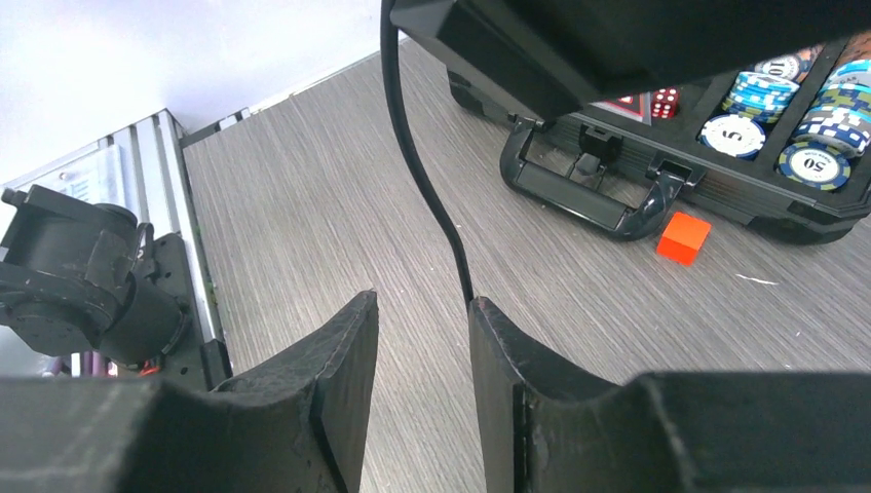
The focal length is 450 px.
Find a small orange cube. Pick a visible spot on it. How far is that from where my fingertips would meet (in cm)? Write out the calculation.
Where the fingertips would meet: pixel (421, 306), depth ≈ 14.9 cm
Small orange cube: pixel (687, 230), depth ≈ 31.3 cm
Ahead = object depth - fingertip depth = 31.3 - 14.9 = 16.4 cm
Right of the fingertips ≈ 18.6 cm
Down from the fingertips ≈ -3.3 cm
Straight-line distance = √(ahead² + right² + down²) = √(16.4² + 18.6² + (-3.3)²) = 25.0 cm
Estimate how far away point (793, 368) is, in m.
0.278
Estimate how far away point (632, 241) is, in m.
0.342
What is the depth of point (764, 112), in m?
0.320
